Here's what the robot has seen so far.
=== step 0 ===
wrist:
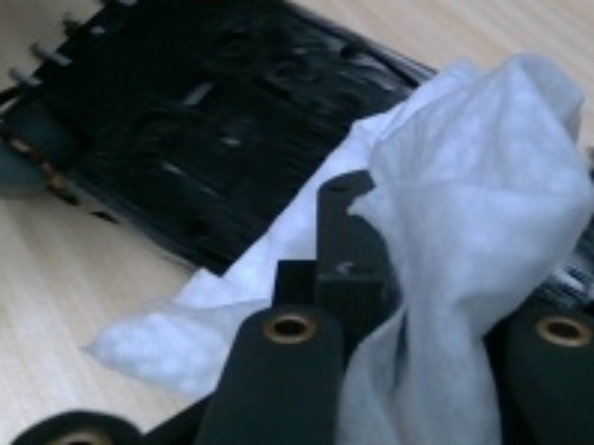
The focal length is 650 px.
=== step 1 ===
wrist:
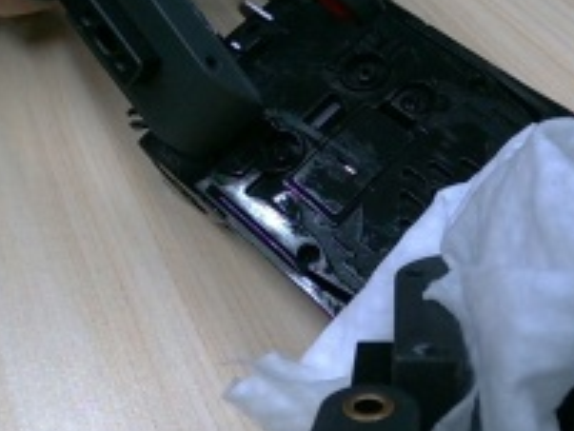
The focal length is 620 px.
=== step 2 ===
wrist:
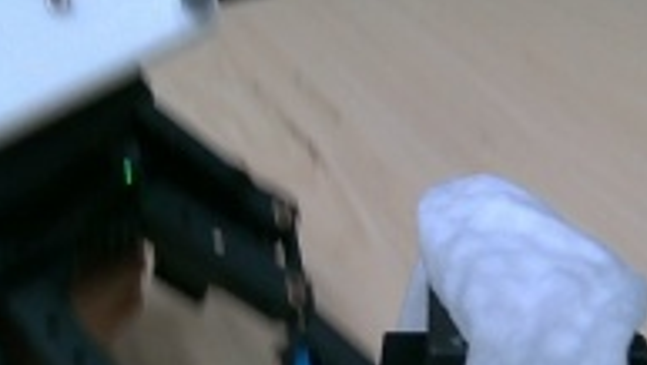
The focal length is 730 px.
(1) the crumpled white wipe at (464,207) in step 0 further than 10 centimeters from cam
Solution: No
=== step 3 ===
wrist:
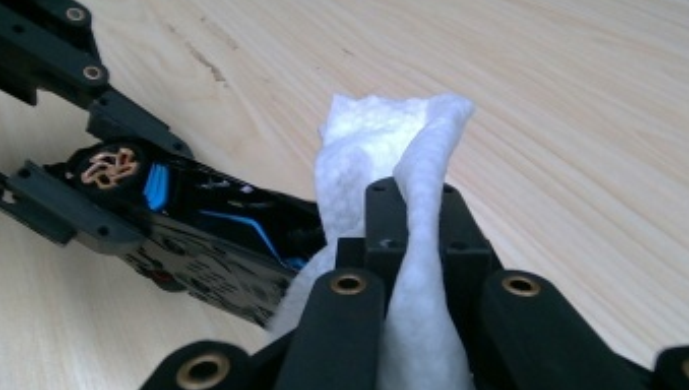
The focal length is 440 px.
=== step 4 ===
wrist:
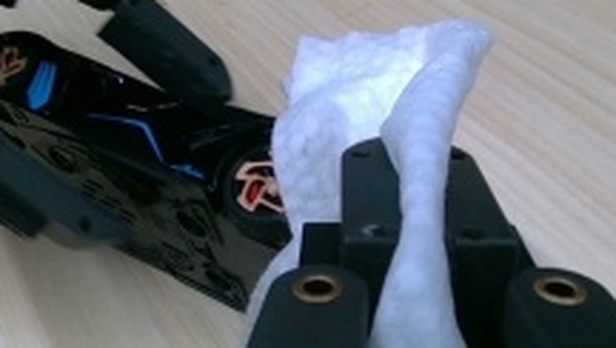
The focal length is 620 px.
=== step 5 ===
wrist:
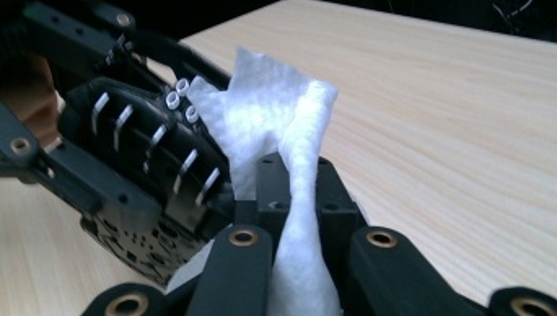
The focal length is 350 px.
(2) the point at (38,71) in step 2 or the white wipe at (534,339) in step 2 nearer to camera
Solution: The white wipe at (534,339) in step 2
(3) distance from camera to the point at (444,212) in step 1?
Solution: Approx. 9.8 centimeters
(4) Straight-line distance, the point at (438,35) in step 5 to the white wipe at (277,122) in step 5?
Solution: Approx. 38.5 centimeters
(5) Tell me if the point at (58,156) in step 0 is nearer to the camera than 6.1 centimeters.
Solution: No
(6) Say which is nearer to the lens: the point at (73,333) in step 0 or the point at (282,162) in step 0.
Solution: The point at (282,162) in step 0
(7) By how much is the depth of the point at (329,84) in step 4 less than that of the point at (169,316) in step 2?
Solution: 15.8 centimeters
